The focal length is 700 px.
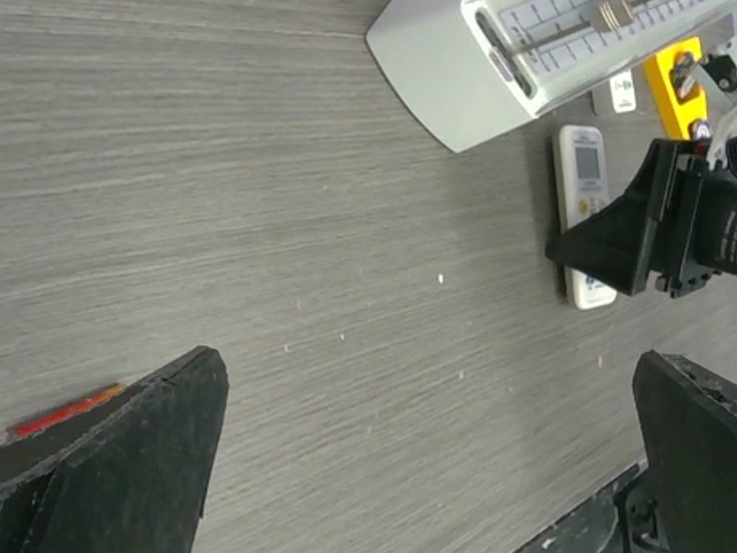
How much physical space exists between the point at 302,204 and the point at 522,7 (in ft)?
0.492

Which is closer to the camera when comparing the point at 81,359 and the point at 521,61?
the point at 81,359

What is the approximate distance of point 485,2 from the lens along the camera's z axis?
0.351 metres

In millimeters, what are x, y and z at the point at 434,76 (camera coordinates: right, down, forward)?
(37, -110, 380)

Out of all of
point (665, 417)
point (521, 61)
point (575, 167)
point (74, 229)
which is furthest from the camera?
point (575, 167)

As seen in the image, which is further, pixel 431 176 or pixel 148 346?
pixel 431 176

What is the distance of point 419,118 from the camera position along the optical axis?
0.409 meters

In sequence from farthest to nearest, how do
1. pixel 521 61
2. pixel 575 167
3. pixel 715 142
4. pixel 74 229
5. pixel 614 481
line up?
pixel 614 481 > pixel 575 167 > pixel 715 142 > pixel 521 61 > pixel 74 229

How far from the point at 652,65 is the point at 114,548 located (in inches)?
23.76

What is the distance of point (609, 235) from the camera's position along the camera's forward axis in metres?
0.443

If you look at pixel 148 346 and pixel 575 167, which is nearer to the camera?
pixel 148 346

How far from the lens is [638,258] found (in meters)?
0.419

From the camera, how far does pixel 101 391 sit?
295 millimetres

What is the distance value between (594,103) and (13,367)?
1.445 feet

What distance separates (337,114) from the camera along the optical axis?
1.231 ft

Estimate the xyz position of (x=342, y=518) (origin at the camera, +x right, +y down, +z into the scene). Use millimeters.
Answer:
(-12, 127, 368)

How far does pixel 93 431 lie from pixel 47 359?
0.653ft

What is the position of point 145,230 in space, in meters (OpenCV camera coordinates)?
(-0.094, -0.020, 0.310)

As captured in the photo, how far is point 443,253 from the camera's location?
0.423 m

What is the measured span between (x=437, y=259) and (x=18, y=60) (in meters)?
0.234

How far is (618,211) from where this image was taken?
1.422 ft

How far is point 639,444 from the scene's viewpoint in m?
0.564

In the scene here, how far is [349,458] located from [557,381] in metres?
0.191
